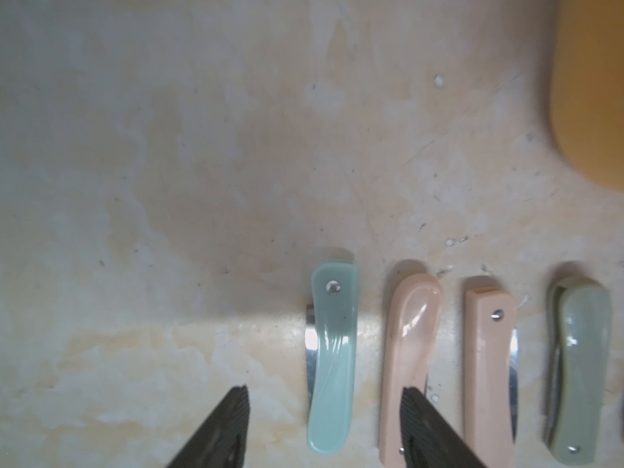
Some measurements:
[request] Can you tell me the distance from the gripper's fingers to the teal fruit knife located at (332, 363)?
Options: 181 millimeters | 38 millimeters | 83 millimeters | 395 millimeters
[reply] 38 millimeters
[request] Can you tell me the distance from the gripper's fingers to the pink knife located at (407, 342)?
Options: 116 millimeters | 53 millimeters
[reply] 53 millimeters
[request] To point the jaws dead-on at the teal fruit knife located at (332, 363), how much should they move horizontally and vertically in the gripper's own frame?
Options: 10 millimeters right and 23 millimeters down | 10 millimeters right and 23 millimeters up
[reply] 10 millimeters right and 23 millimeters down
